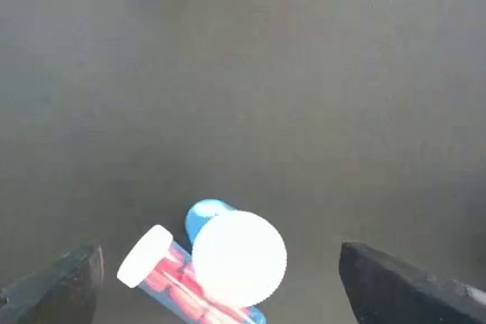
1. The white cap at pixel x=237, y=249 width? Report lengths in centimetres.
Around 3.0 centimetres across.
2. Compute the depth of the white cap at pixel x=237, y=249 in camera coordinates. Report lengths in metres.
Roughly 0.118 metres.
